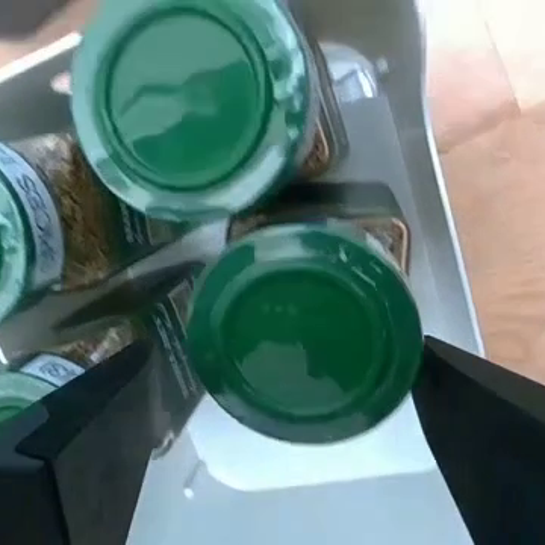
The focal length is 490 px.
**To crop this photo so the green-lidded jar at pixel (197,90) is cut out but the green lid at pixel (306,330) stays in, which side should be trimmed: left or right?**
left

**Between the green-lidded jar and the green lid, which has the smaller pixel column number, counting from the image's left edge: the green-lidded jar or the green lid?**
the green-lidded jar

